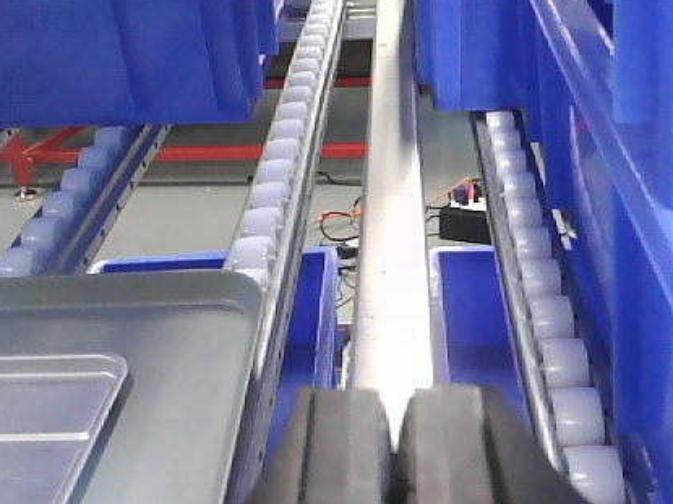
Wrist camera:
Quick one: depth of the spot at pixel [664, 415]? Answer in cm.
It's about 29.5 cm away.
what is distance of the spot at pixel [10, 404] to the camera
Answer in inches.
The depth is 14.6 in.
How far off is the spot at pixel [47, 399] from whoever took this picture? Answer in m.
Its depth is about 0.368 m.
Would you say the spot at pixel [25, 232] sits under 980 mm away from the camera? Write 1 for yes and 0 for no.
1
